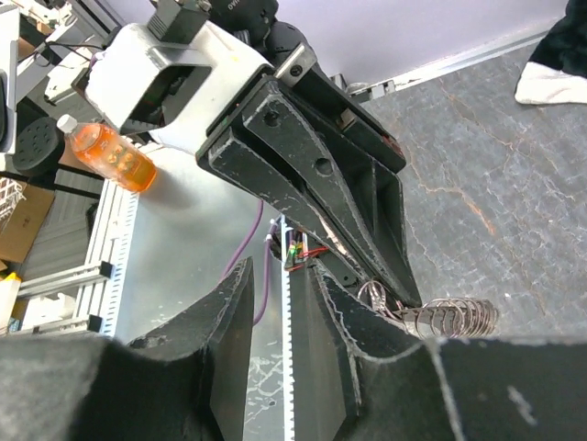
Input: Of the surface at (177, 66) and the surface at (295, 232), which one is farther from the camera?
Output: The surface at (295, 232).
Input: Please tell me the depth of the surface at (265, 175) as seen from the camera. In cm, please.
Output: Approximately 19 centimeters.
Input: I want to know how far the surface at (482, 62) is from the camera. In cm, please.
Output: Approximately 63 centimeters.
